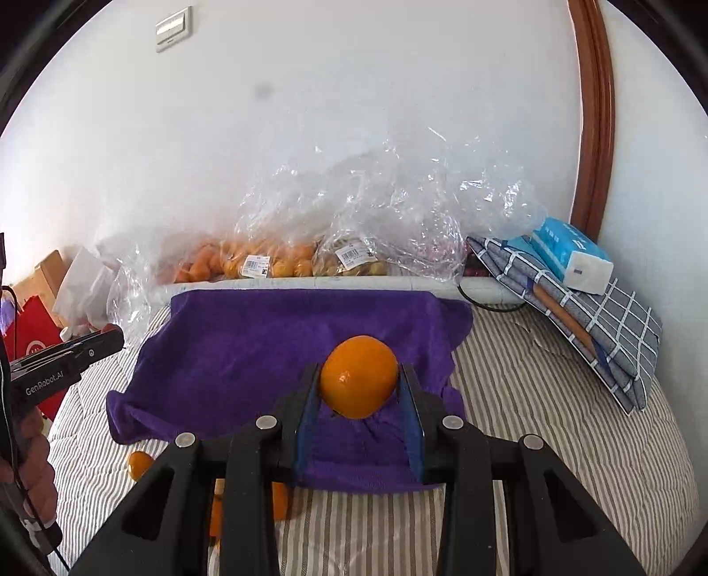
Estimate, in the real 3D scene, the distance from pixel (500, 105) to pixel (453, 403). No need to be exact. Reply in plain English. Just about 471 mm.
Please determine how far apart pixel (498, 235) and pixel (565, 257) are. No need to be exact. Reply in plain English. Around 119 mm, point to point.
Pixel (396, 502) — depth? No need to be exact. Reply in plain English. About 168 mm from the camera.
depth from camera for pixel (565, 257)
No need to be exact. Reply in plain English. About 290 mm.
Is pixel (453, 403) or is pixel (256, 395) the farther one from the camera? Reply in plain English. pixel (256, 395)
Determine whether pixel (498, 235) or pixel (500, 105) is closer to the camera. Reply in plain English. pixel (498, 235)
